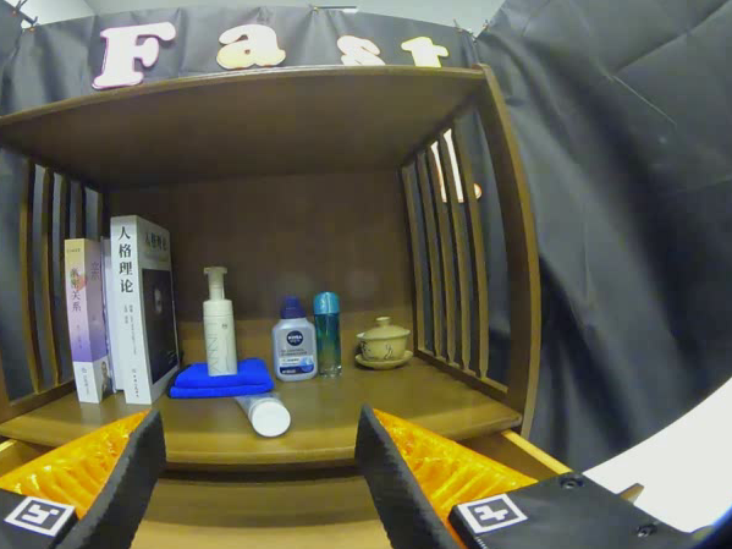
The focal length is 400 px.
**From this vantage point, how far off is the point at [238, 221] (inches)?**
24.5 inches

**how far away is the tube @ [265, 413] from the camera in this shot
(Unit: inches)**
12.9 inches

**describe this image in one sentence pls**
An open gripper with orange fingers faces a brown wooden shelf holding books, toiletries, a folded blue cloth and a lidded cup, with letters spelling Fast above it.

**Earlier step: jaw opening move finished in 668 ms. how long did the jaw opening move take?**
668 ms

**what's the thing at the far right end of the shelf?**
It's a small lidded cup on a saucer, like a gaiwan.

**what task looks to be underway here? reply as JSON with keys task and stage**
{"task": "picking or arranging items on a shelf", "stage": "gripper open in front of the shelf, nothing held"}

